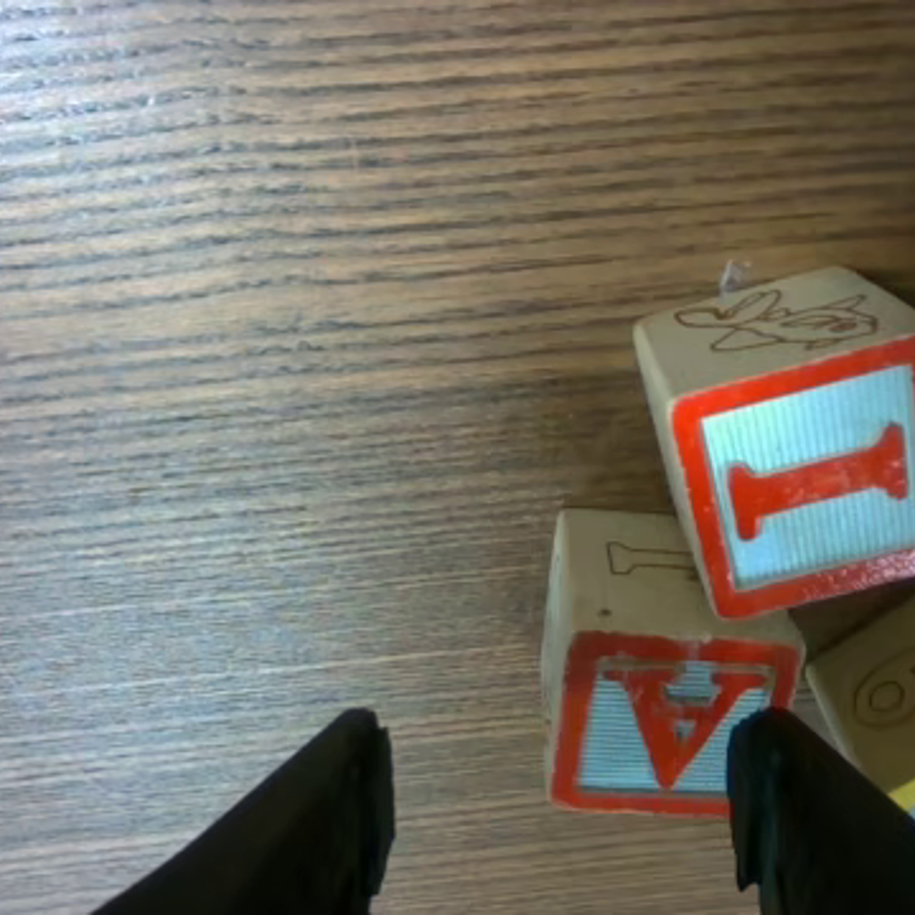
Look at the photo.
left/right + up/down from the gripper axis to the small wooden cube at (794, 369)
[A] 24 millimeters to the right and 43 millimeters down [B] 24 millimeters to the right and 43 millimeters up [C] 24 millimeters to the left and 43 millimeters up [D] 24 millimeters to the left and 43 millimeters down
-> [B] 24 millimeters to the right and 43 millimeters up
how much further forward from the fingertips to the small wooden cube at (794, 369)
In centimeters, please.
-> 1.0 centimeters
